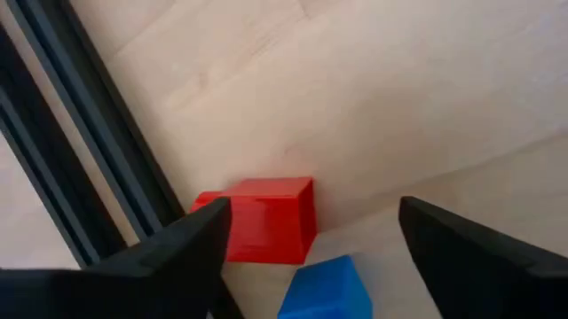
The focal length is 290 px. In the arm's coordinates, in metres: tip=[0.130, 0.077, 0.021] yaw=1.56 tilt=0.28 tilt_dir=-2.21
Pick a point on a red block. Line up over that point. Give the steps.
Red block: pixel (262, 220)
Where the gripper would land: (323, 188)
Offset right in the picture ~ -0.022 m
Offset up in the picture ~ -0.006 m
Picture right, in the arm's axes = (cos(yaw), sin(yaw)) = (cos(1.56), sin(1.56)) = (0.011, 1.000)
Picture up, in the arm's axes = (-sin(yaw), cos(yaw)) = (-1.000, 0.011)
Move = offset right * picture right + offset up * picture up = -0.022 * (0.011, 1.000) + (-0.006) * (-1.000, 0.011) = (0.006, -0.022) m
New position = tip + move = (0.130, 0.077) + (0.006, -0.022) = (0.136, 0.055) m
Distance to move = sqrt(0.006**2 + (-0.022)**2) = 0.023 m
Lined up to begin with (within 0.02 m)? 0.023 >= 0.02, so no
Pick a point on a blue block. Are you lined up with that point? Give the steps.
Blue block: pixel (319, 288)
Where the gripper would land: (323, 188)
Offset right in the picture ~ 0.001 m
Offset up in the picture ~ -0.041 m
Picture right, in the arm's axes = (cos(yaw), sin(yaw)) = (cos(1.56), sin(1.56)) = (0.011, 1.000)
Picture up, in the arm's axes = (-sin(yaw), cos(yaw)) = (-1.000, 0.011)
Move = offset right * picture right + offset up * picture up = 0.001 * (0.011, 1.000) + (-0.041) * (-1.000, 0.011) = (0.041, 0.001) m
New position = tip + move = (0.130, 0.077) + (0.041, 0.001) = (0.171, 0.078) m
Distance to move = sqrt(0.041**2 + 0.001**2) = 0.041 m
Lined up (within 0.02 m)? 0.041 >= 0.02, so no
